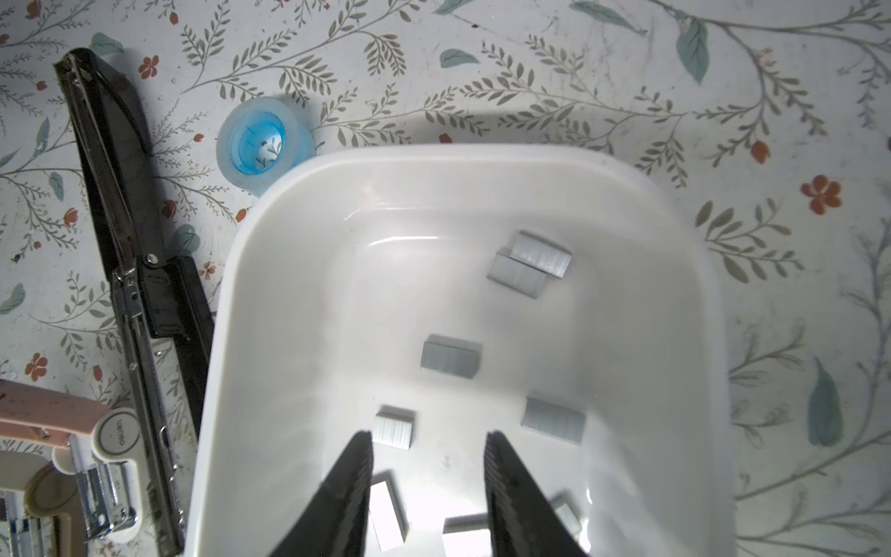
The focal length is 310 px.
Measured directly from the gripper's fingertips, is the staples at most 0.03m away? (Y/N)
N
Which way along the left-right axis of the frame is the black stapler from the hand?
left
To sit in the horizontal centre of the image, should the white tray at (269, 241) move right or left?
right
